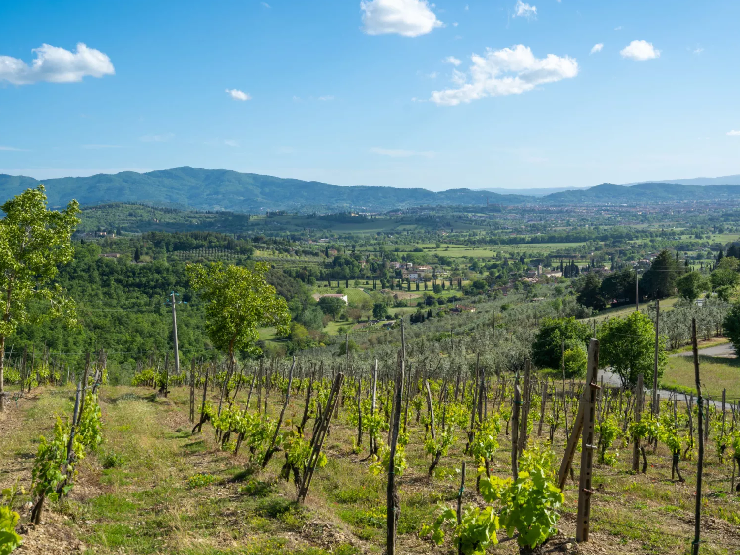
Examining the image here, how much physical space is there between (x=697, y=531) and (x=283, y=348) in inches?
2613

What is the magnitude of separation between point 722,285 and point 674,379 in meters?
31.8

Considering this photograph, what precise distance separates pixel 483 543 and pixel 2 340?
15641 mm

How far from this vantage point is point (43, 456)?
7969 mm

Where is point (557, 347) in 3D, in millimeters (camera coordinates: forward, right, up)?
(41014, 14560, -5411)

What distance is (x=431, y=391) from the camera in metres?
26.9

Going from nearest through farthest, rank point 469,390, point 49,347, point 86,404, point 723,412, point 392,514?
point 392,514, point 86,404, point 723,412, point 469,390, point 49,347

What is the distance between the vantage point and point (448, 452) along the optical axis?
15.4 meters

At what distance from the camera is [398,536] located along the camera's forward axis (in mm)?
8373

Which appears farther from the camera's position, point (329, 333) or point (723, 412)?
point (329, 333)

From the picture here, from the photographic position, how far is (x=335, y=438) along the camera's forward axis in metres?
16.9

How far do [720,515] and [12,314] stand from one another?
18.5 m

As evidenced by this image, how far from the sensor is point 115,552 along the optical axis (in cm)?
737

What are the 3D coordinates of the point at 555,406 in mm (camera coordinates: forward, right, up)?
(23177, 8131, -5659)

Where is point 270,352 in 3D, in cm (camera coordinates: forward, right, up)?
(6568, -1233, -925)

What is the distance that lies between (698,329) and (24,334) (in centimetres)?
6026

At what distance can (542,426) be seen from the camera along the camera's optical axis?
22.7m

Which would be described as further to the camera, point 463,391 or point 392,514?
point 463,391

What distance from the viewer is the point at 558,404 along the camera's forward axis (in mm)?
24286

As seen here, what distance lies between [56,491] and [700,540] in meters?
10.4

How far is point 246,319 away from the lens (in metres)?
22.3

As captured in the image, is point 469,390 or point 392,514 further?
point 469,390

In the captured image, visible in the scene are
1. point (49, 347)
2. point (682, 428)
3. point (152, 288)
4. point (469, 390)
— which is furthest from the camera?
point (152, 288)
